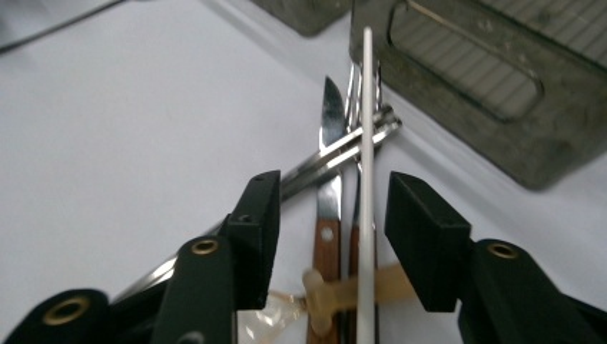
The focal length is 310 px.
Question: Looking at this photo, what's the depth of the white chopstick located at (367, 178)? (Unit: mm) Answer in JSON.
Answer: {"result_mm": 146}

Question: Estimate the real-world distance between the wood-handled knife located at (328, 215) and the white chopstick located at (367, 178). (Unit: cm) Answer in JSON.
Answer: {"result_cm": 3.4}

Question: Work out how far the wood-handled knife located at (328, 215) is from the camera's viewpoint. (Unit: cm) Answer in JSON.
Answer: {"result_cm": 16.7}

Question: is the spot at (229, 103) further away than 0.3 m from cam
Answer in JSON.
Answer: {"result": false}

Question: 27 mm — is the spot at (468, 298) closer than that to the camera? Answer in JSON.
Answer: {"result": false}

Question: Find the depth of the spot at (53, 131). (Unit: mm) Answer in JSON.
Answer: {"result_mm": 222}

